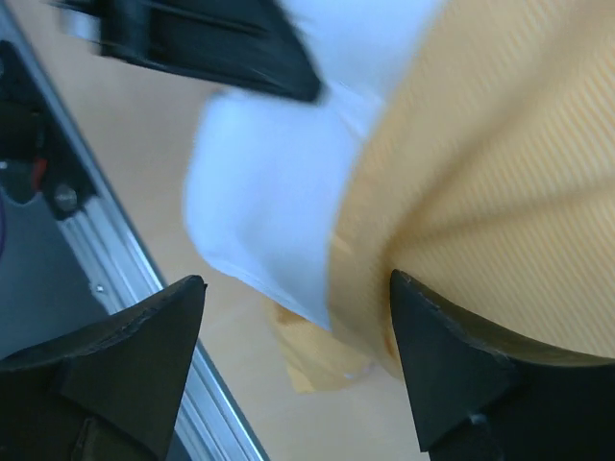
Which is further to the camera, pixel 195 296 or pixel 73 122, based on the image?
pixel 73 122

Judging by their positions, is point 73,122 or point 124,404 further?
point 73,122

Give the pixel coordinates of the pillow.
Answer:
(269,202)

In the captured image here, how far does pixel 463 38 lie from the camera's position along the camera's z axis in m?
0.128

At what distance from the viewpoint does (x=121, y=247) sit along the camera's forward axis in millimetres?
383

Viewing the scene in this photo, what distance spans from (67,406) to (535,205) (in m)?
0.141

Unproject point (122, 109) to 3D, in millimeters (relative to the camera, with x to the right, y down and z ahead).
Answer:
(-174, -115, 351)

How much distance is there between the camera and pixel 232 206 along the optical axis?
191 millimetres

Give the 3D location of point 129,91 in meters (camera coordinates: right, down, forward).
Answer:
(-0.164, -0.129, 0.343)

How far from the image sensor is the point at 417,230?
149mm

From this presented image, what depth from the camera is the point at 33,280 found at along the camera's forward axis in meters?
0.459

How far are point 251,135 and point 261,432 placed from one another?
293 mm

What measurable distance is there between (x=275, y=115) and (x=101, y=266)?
1.037 feet

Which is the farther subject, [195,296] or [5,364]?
[195,296]

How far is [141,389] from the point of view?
0.311ft

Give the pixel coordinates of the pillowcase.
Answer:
(480, 182)

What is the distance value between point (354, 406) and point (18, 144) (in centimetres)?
41.1

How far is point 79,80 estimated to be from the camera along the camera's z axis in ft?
1.203

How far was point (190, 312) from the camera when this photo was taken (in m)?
0.133
